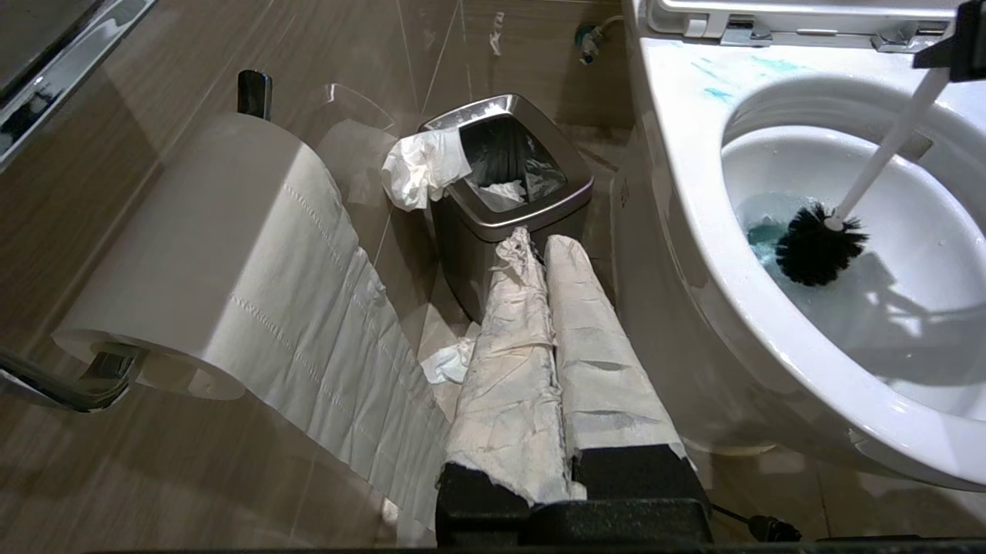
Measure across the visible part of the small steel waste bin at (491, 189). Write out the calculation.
True size ≈ 21.5 cm
Endpoints: (436, 236), (560, 132)
Size in pixels = √((560 - 436)² + (236 - 132)²) = 162 px
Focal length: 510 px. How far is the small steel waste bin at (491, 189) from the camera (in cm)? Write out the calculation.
Depth = focal length × true size / size in pixels = 510 × 21.5 / 162 = 67.7 cm
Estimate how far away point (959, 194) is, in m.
0.520
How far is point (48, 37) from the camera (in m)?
0.192
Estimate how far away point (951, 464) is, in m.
0.310
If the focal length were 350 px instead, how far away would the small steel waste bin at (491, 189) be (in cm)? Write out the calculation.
Depth = focal length × true size / size in pixels = 350 × 21.5 / 162 = 46.5 cm
